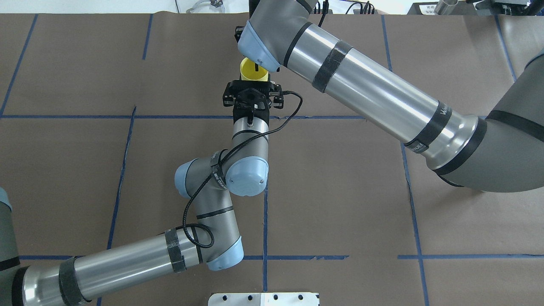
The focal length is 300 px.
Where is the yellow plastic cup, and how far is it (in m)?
(248, 72), 0.739 m
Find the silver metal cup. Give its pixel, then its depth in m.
(443, 7), 1.077 m
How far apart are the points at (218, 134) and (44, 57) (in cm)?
64.6
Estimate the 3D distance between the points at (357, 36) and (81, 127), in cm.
92.6
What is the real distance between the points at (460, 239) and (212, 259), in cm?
64.6
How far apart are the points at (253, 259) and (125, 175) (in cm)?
42.2
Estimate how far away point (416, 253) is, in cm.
76.4
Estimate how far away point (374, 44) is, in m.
0.995
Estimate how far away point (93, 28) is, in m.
1.019
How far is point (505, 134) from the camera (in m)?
0.380
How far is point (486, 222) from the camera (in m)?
0.792
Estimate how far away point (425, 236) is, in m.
0.781
